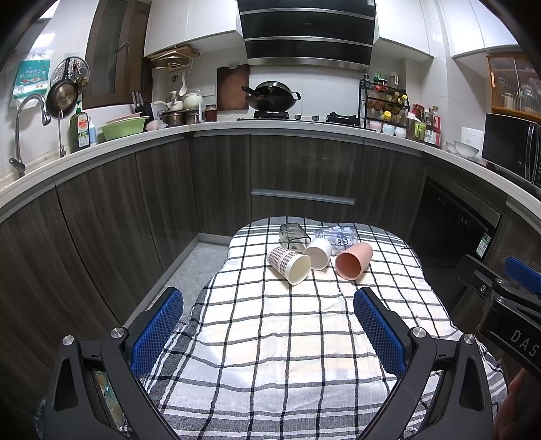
depth reading for the surface at column 379, row 265 (mm): 520
viewer distance to the surface at column 427, row 248 (mm): 840
point-to-point distance the surface at column 368, row 221–the surface at column 427, row 248 (mm): 396
farther object (the surface at column 368, row 221 | the surface at column 157, row 214): surface at column 368, row 221
the surface at column 157, row 214 to the surface at column 337, row 174 dist (mm): 949
camera range to the surface at column 337, row 174 (mm): 1035
depth at the surface at column 175, row 201 (mm): 1082
point-to-point distance the surface at column 206, row 128–the surface at column 175, row 201 (mm): 441
